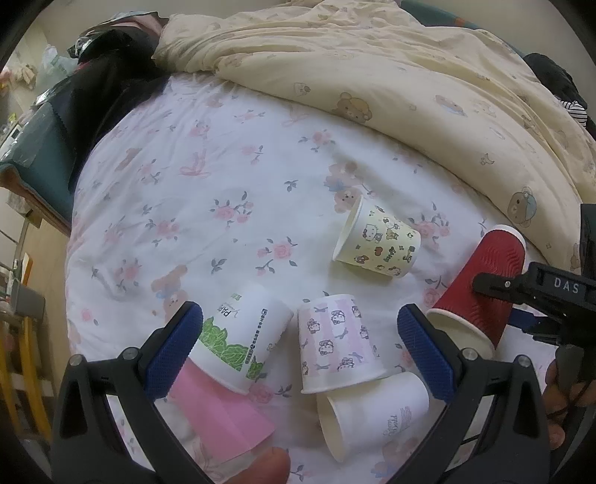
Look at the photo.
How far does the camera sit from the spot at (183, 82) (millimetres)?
468

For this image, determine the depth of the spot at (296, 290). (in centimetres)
22.7

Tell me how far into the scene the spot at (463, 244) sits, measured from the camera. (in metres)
0.223

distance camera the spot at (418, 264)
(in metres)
0.229

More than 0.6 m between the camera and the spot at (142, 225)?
no

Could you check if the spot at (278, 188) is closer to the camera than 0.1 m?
no

